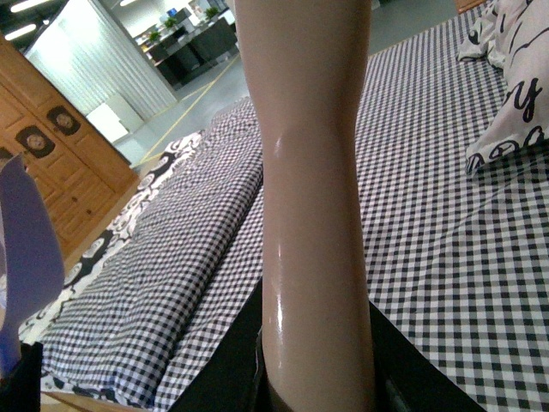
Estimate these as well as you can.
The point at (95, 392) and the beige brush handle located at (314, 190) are 925 mm apart.
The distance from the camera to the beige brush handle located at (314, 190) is 75 mm.
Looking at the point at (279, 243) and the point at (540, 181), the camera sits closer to the point at (279, 243).
